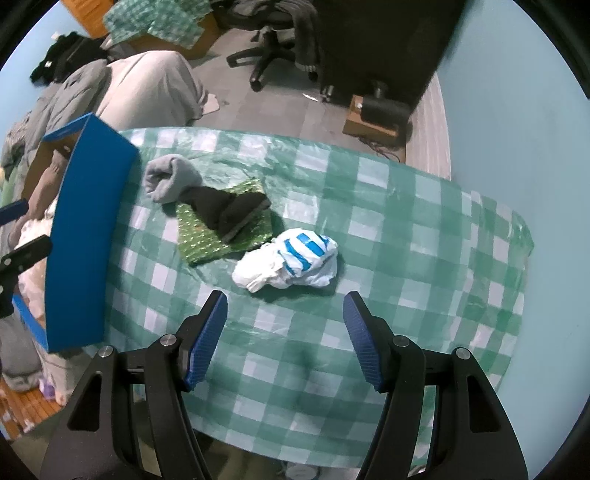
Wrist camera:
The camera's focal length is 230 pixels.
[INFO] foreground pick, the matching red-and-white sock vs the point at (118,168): Not visible
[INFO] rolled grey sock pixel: (171,177)
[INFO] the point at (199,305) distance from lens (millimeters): 221
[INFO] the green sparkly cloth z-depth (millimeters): 218
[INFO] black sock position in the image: (222,205)
